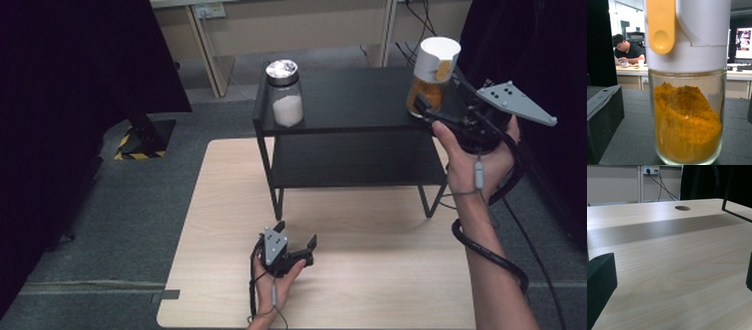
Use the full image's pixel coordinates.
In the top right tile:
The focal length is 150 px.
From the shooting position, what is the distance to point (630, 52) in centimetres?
215.0

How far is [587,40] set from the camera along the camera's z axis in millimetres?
1296

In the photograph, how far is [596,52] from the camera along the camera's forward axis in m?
1.300

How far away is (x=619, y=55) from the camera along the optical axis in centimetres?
215.6

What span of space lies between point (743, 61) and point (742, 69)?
0.219m

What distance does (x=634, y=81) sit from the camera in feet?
5.174

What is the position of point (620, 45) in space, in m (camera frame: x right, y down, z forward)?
(-0.681, -0.511, 2.081)

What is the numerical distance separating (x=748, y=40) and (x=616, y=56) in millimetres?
1702

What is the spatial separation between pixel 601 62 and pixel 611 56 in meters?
0.115

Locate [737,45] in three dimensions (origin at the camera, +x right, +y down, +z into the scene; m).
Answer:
(0.697, -0.385, 1.521)

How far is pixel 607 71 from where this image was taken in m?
1.318

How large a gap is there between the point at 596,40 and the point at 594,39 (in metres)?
0.021

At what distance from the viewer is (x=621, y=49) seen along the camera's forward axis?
2118 millimetres

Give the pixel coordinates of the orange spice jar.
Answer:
(687,103)

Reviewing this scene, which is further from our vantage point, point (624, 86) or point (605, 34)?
point (624, 86)

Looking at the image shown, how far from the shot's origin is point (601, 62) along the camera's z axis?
1311 millimetres
